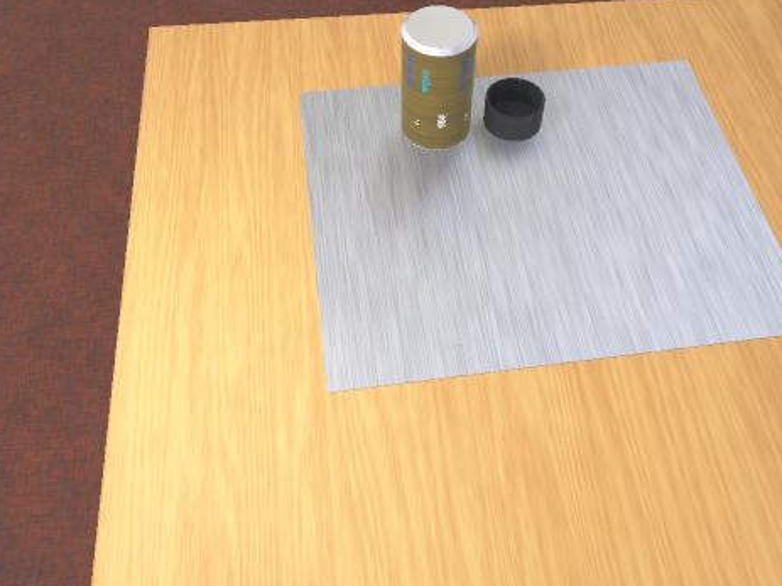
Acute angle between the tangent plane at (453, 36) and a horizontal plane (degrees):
1°
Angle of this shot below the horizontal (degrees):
55°
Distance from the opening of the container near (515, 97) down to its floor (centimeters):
2.8 centimetres
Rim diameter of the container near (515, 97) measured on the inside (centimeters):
5.3 centimetres
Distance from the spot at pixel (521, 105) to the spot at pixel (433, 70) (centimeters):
14.9 centimetres
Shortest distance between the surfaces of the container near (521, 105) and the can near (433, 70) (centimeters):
1.5 centimetres
